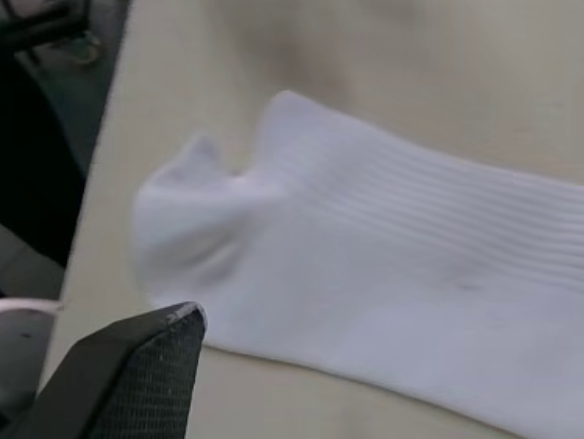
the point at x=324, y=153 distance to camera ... 22.3 cm.
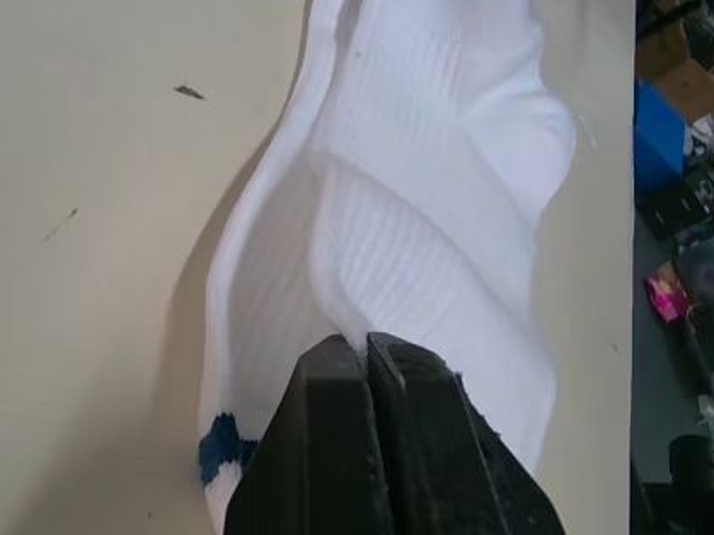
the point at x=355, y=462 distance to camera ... 6.4 cm.
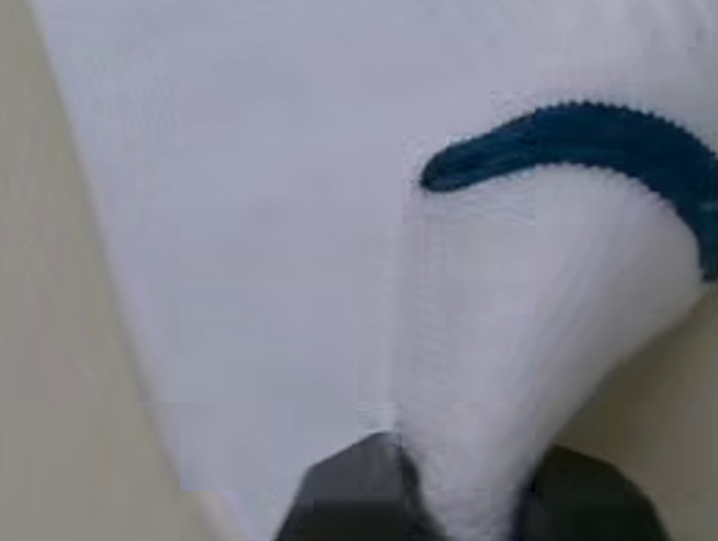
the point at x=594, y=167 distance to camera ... 9.0 cm.
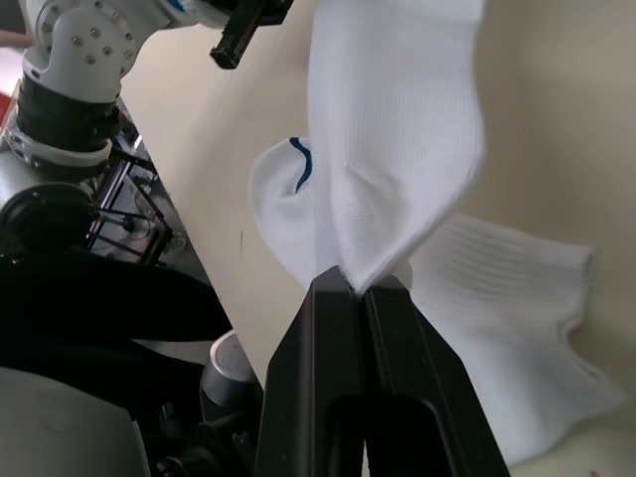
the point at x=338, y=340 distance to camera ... 6.4 cm.
